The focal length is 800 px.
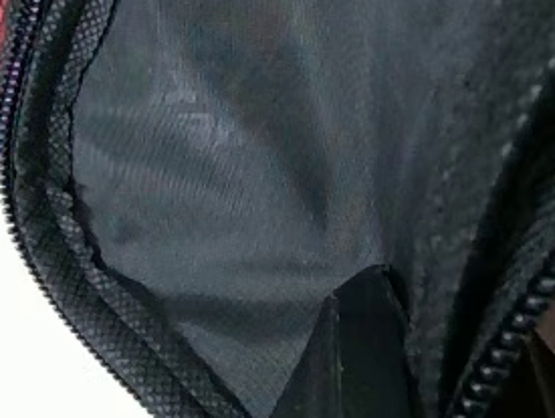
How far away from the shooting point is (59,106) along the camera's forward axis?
14.2cm

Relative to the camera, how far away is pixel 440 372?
0.065 meters

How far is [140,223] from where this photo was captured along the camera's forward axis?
0.130 metres

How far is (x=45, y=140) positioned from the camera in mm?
142

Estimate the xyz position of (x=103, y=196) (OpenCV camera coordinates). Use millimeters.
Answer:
(-29, -2, 135)

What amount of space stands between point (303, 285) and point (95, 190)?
0.045m

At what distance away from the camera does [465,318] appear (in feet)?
0.211

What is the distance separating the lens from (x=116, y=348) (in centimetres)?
12.0

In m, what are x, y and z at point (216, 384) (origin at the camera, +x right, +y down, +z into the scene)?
(-0.008, 0.024, 0.111)

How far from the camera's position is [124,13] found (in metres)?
0.138

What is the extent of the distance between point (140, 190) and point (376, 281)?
0.191 feet

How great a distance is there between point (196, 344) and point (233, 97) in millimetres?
37

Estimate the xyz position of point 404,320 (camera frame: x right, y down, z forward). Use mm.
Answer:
(12, 11, 75)

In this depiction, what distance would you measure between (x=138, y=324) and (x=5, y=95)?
51 millimetres

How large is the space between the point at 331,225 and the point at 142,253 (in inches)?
1.40

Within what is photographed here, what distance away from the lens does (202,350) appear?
0.378 feet

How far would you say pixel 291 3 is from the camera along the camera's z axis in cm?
11.9

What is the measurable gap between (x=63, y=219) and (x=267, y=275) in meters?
0.043
